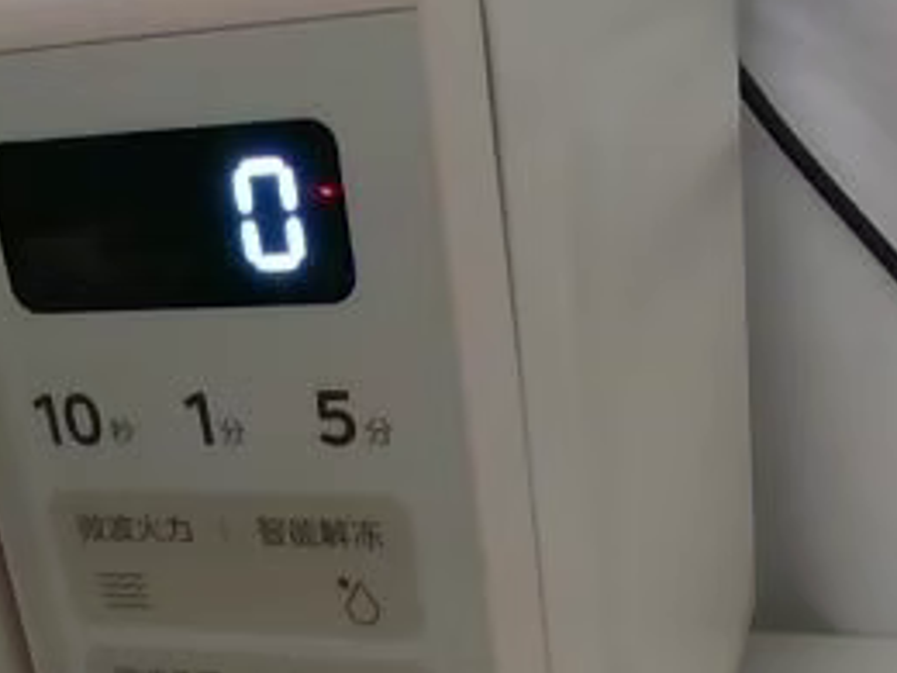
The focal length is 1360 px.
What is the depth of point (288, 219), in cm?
17.7
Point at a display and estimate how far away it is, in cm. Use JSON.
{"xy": [222, 212], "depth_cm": 17.9}
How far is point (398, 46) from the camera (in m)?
0.164
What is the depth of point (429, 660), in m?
0.198
